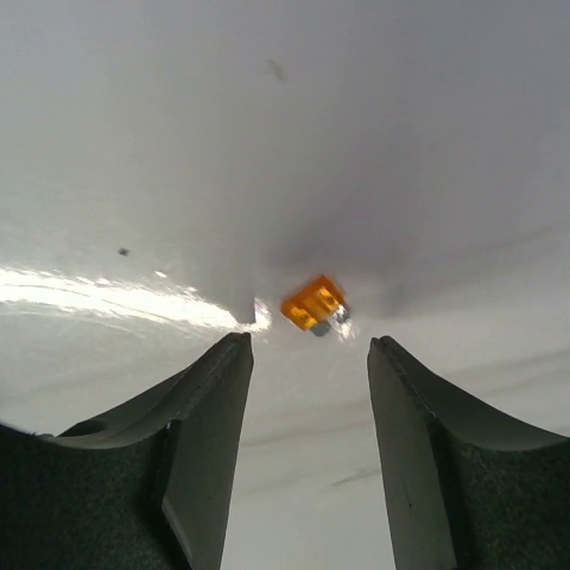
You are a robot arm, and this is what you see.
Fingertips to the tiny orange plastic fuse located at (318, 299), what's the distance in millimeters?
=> It measures 16mm.
